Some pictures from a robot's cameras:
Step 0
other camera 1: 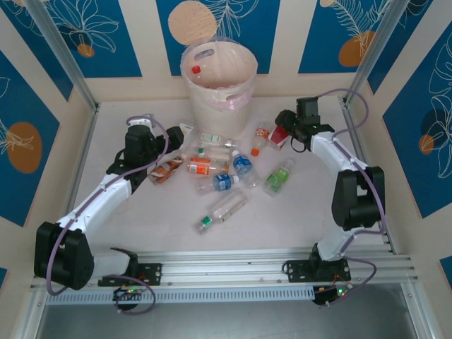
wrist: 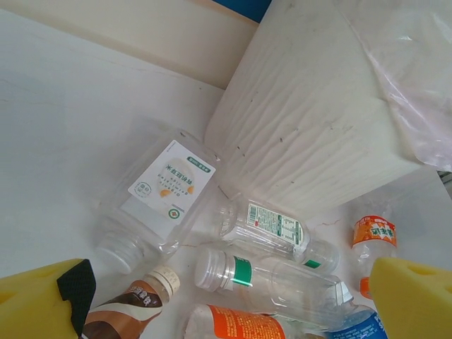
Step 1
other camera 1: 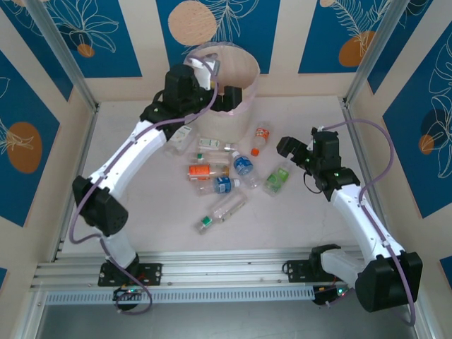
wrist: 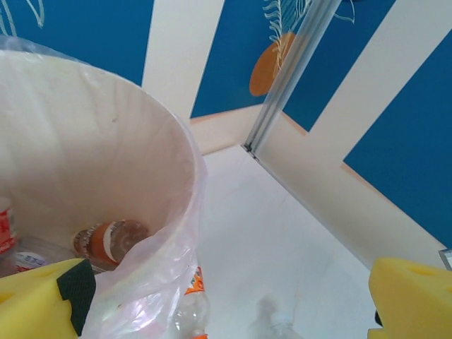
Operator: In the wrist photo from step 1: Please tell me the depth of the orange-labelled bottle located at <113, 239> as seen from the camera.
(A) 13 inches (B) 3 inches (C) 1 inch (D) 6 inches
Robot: A
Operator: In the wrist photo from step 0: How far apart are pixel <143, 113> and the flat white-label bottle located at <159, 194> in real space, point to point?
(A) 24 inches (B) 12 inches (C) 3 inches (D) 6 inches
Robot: D
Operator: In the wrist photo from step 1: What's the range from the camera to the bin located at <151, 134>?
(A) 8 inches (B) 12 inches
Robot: B
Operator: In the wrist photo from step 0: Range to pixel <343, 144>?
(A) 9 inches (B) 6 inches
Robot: A
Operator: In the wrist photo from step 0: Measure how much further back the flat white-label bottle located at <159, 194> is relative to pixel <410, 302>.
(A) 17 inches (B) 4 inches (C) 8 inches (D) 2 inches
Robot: C
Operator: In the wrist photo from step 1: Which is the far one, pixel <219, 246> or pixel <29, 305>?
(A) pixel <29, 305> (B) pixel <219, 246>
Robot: B
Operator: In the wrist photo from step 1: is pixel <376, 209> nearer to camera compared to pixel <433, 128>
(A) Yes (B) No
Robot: B
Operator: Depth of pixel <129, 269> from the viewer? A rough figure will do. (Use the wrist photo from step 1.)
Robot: 6 inches.
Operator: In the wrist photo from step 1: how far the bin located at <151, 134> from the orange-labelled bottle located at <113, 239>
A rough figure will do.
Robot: 6 inches.
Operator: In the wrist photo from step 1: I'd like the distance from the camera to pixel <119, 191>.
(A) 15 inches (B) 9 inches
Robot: A
